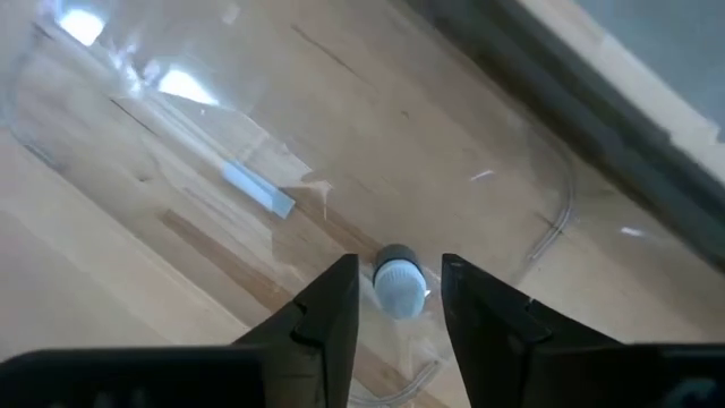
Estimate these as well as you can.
- Let me check the distance from the surface at (343,190) to the surface at (552,229). No need to be exact.
- 4 inches
- Range to the surface at (363,100)? No need to be exact.
- 6 inches
- Give the depth of the surface at (386,209) relative to the camera. No need to be exact.
- 6 inches
- The surface at (343,190) — depth? No need to be exact.
- 6 inches
- distance from camera to the surface at (552,229)? No need to be exact.
- 6 inches
